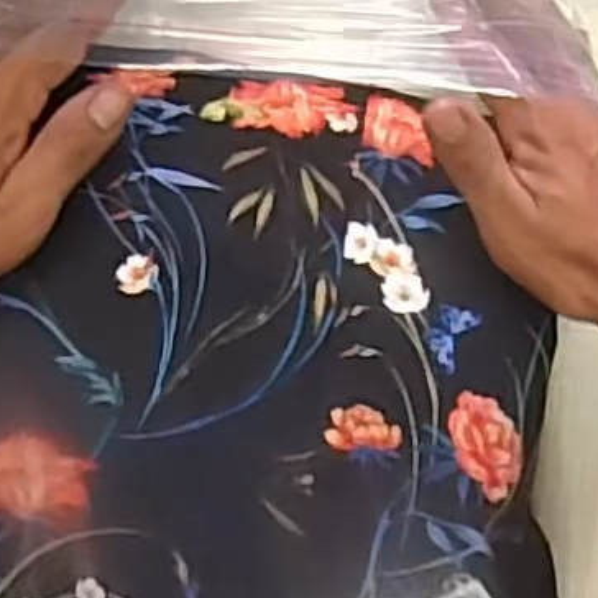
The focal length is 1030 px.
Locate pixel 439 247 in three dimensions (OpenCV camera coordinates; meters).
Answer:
(0.056, -0.021, 0.409)

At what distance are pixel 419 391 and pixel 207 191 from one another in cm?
11.2

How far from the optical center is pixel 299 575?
398mm

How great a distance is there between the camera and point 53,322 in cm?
39.4

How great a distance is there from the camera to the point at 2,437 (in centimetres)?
39.8

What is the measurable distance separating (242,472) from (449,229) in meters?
0.12

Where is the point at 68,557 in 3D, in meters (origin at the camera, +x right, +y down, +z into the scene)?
(-0.085, 0.094, 0.404)

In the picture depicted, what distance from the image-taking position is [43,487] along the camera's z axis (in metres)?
0.41

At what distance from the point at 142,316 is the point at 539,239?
153 mm

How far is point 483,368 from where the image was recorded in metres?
0.41

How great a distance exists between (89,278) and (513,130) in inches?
6.80

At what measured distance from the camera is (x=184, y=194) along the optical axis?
398 millimetres

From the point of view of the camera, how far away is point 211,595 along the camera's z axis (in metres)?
0.40

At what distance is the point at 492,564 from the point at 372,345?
0.316 ft

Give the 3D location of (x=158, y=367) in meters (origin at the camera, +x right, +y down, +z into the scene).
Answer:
(-0.052, 0.025, 0.396)

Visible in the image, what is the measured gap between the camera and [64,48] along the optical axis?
39.2 cm

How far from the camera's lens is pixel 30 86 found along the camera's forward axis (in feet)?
1.26

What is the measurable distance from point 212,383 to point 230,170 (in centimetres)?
8.2
